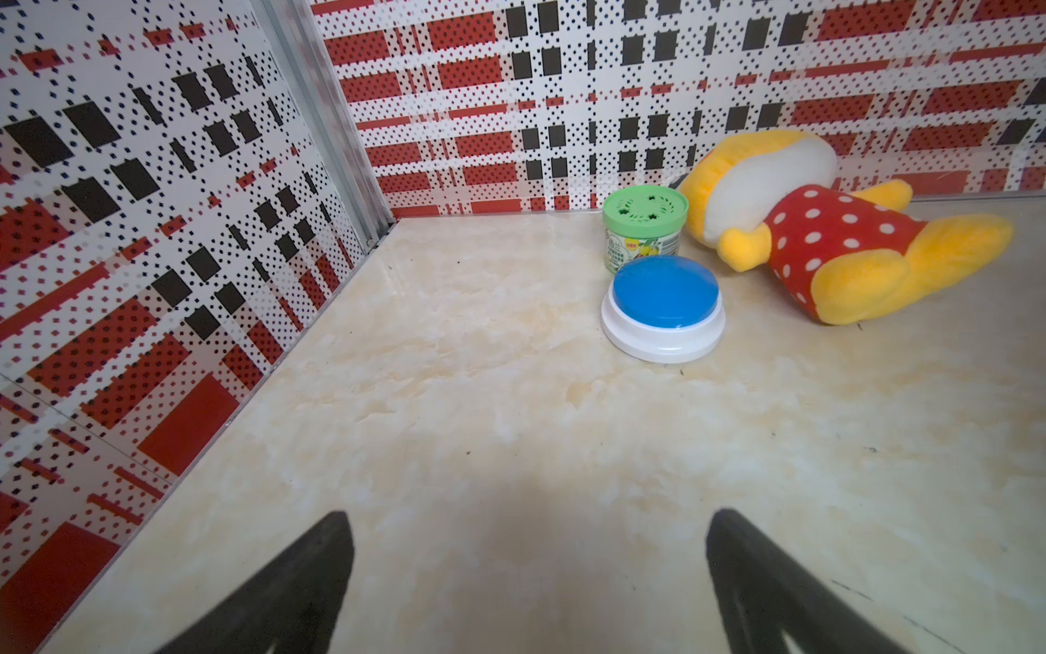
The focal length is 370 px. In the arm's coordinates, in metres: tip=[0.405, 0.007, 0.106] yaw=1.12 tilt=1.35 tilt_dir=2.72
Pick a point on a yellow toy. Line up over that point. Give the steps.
Yellow toy: pixel (855, 260)
Going straight down, the gripper lands at: (559, 638)
Offset right in the picture ≈ 0.190 m
Offset up in the picture ≈ 0.149 m
Picture right, in the arm's axes = (cos(yaw), sin(yaw)) = (cos(1.12), sin(1.12)) = (0.436, 0.900)
Picture up, in the arm's axes = (-sin(yaw), cos(yaw)) = (-0.900, 0.436)
Move = offset right * picture right + offset up * picture up = 0.190 * (0.436, 0.900) + 0.149 * (-0.900, 0.436) = (-0.051, 0.236) m
Target = tip + move = (0.405, 0.007) + (-0.051, 0.236) = (0.354, 0.243) m
Distance to move = sqrt((-0.051)^2 + 0.236^2) = 0.241 m
Lined up already (within 0.02 m)? 0.241 >= 0.02, so no
